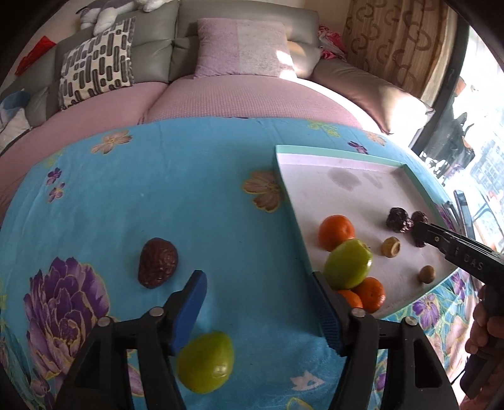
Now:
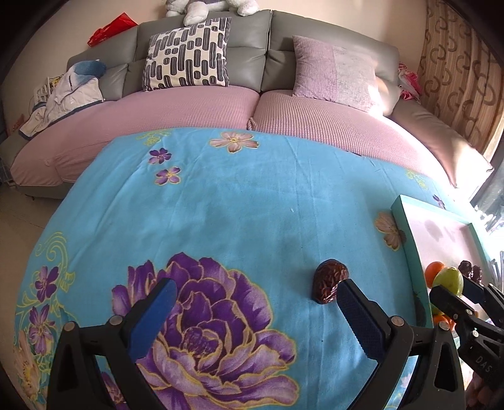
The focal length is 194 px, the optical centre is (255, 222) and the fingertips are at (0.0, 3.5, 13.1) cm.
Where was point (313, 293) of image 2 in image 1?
[141, 276]
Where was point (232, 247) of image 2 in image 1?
[88, 244]
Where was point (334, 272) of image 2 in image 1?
[150, 253]
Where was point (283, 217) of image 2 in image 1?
[132, 204]
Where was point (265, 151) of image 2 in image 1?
[134, 142]
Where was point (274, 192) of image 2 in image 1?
[128, 182]
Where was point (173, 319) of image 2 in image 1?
[52, 314]
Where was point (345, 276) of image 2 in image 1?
[164, 256]
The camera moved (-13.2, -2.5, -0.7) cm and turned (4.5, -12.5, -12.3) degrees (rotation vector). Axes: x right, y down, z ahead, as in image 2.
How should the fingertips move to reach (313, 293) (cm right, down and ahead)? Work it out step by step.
Match in image 1: (141, 276)
Lens distortion: too large to triangulate
Estimated depth ≈ 16.9 cm
Right of the camera ≈ 5.5 cm
Down from the camera ≈ 6.7 cm
Offset = (right, down, depth) - fingertips = (5.5, 6.7, 16.9) - (0.0, 3.5, 13.1) = (5.5, 3.2, 3.8) cm
Between the fingers? no
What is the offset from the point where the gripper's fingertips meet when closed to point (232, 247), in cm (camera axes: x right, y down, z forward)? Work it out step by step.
Match in image 1: (88, 244)
Lens distortion: too large to triangulate
Estimated depth ≈ 20.1 cm
Right of the camera = (x - centre x) · depth / focal length = (232 - 255) · 20.1 / 194 = -2.4 cm
Down from the camera = (y - centre y) · depth / focal length = (247 - 222) · 20.1 / 194 = 2.6 cm
Offset = (right, down, depth) - fingertips = (-2.4, 2.6, 20.1) - (0.0, 3.5, 13.1) = (-2.4, -0.9, 7.0) cm
Between the fingers? no
